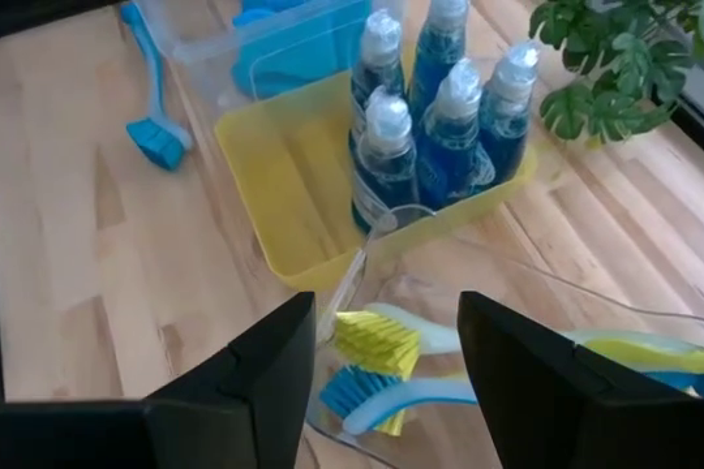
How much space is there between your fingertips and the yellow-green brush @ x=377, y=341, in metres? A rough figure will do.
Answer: 0.18
